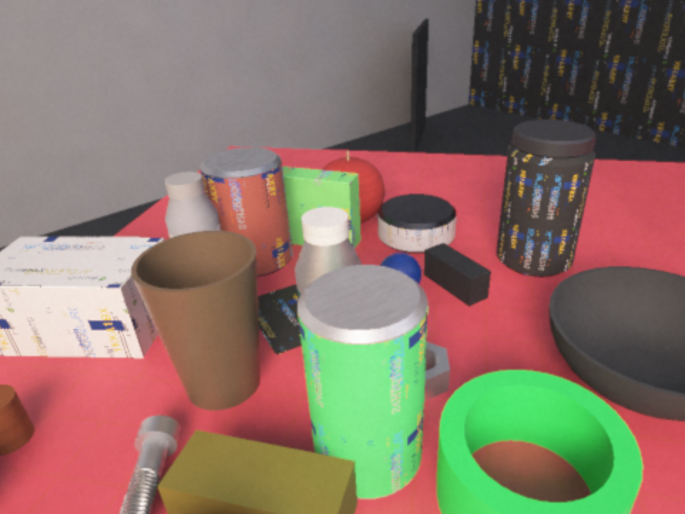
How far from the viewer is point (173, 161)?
280.7 cm

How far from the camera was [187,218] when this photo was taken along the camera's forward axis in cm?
43.7

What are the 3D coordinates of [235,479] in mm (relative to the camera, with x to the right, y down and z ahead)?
(-55, 115, 267)

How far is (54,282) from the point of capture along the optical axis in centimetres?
38.9

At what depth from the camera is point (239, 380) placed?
1.153ft

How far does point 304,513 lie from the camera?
0.248 meters

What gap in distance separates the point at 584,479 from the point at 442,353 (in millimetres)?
119

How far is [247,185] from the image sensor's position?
17.97 inches

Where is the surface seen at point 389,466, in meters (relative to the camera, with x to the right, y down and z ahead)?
(0.026, 0.114, 0.276)

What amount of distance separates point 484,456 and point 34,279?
34.4 centimetres

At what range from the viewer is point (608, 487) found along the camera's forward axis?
0.772 feet

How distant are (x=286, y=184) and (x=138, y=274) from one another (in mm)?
231

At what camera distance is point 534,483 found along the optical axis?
0.293 m

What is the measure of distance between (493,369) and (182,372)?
0.724 ft

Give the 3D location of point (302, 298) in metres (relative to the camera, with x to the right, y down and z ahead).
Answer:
(-0.020, 0.021, 0.260)

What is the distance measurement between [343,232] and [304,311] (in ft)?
0.296

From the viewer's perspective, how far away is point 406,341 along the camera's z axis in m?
0.238

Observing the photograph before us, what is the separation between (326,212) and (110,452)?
0.206 m
